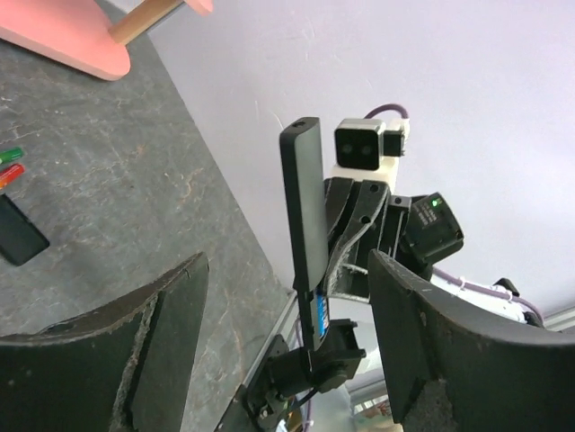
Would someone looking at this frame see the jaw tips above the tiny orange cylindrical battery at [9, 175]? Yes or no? no
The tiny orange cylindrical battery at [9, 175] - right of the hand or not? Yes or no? no
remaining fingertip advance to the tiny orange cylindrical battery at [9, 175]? 14.5 centimeters
